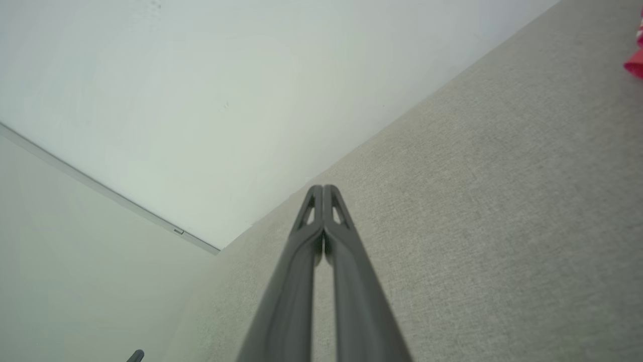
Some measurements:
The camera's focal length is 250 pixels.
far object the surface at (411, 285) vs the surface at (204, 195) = The surface at (204, 195).
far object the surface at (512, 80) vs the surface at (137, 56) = The surface at (137, 56).
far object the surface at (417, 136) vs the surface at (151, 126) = The surface at (151, 126).
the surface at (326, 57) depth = 55.9 centimetres.
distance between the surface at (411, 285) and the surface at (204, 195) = 86.6 centimetres.
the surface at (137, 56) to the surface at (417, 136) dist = 71.0 centimetres.
